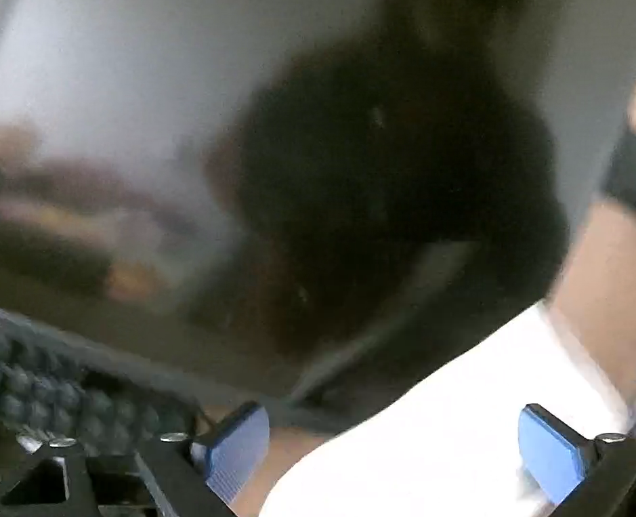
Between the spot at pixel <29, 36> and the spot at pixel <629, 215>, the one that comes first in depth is the spot at pixel <29, 36>.
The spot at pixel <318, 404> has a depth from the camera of 340 mm.
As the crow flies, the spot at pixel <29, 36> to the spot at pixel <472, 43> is 274 mm.
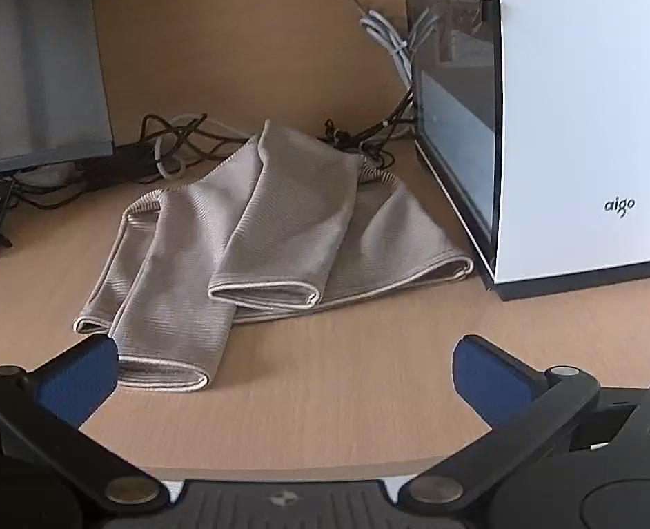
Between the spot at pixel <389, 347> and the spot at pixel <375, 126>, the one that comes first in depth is the spot at pixel <389, 347>.
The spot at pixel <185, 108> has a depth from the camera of 723 mm.
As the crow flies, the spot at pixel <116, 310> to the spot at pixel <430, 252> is 276 mm.
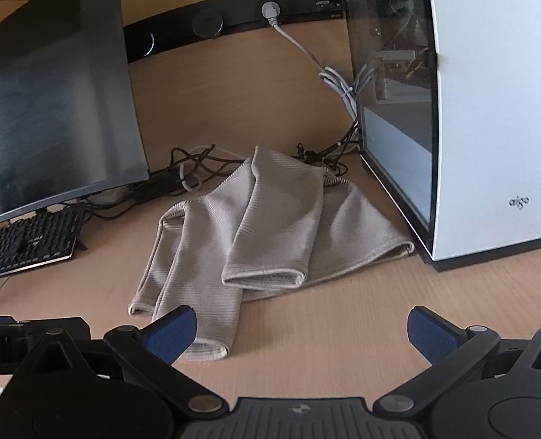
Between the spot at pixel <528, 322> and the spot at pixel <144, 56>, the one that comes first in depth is the spot at pixel <528, 322>.
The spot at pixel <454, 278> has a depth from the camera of 304 mm.
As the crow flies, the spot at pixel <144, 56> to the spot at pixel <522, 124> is 663 mm.
